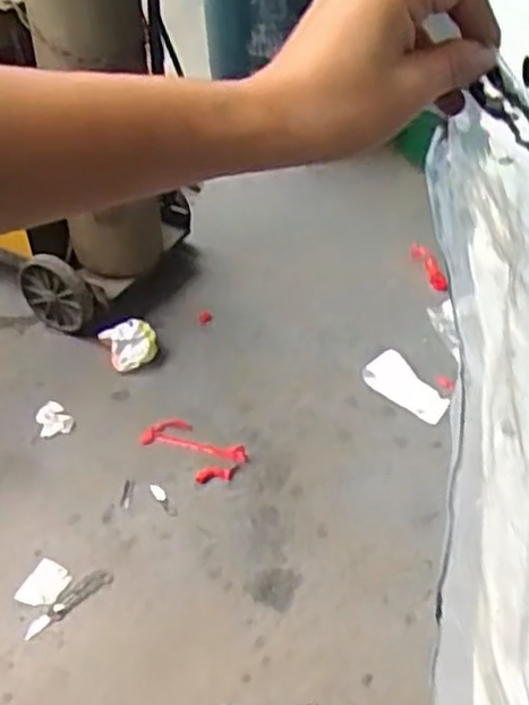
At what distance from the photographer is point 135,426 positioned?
1.731m

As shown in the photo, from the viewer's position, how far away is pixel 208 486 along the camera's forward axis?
1624 millimetres

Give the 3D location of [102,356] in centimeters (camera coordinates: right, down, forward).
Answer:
(-37.2, 1.4, 187.9)

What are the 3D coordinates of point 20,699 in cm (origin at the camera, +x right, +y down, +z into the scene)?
(-41.1, 58.4, 131.0)

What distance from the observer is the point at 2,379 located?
183.2cm

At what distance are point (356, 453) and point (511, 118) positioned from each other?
1326 millimetres

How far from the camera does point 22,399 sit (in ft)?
5.903

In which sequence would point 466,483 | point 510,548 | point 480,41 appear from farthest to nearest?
point 466,483, point 510,548, point 480,41

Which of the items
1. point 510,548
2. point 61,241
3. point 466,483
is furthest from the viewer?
point 61,241

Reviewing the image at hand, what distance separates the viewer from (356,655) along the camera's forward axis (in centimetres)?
136.7

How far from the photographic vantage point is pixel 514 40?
22.77 inches

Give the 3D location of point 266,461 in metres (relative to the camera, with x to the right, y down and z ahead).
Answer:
(0.005, 0.232, 1.682)

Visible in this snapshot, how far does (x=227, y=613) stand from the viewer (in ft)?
4.731

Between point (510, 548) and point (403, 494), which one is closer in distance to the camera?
point (510, 548)

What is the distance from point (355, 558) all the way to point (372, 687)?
0.252m

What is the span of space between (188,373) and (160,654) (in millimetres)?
687

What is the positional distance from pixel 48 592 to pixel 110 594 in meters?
0.115

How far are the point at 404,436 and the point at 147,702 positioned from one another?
0.764m

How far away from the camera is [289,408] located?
70.43 inches

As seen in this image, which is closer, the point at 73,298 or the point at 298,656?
the point at 298,656

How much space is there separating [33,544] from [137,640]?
292 millimetres

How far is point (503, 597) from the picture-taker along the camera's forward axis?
0.520 m
